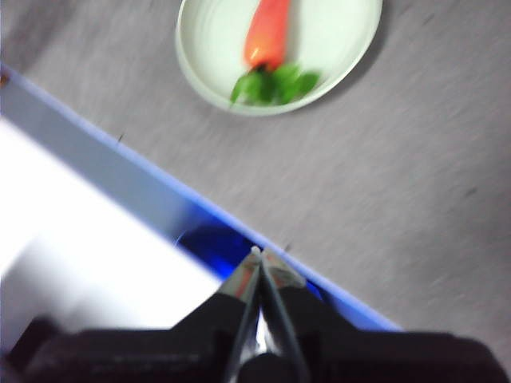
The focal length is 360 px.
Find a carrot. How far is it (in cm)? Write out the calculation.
Location: (265, 43)
Edges: (248, 32), (285, 36)
Size in pixels = sqrt((285 - 248)^2 + (36 - 32)^2) = 37 px
True size: about 3.7 cm
Distance = focal length * true size / size in pixels = 360 * 3.7 / 37 = 36.0 cm
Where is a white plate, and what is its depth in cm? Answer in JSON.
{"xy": [330, 33], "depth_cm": 36.1}
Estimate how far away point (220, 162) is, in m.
0.363
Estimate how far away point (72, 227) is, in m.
0.383
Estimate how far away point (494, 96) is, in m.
0.314
